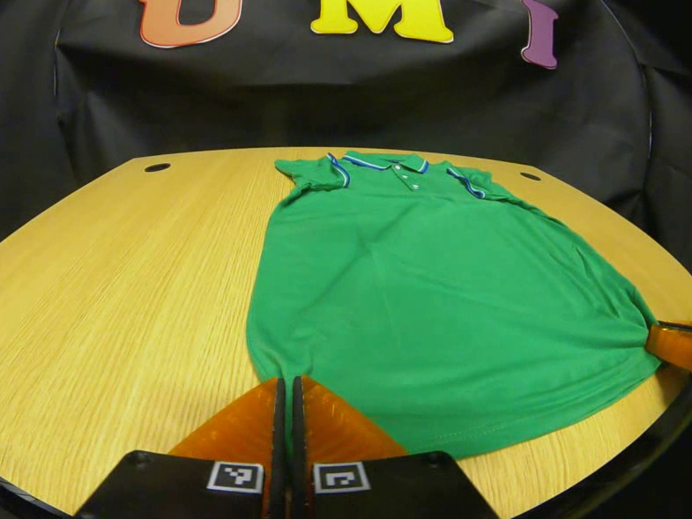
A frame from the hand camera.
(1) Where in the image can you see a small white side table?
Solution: There isn't a small white side table in this view.
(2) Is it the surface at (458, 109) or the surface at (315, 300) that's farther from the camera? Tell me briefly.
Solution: Looks like the surface at (458, 109).
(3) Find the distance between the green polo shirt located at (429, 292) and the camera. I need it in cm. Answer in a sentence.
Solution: That's 20.9 centimeters.
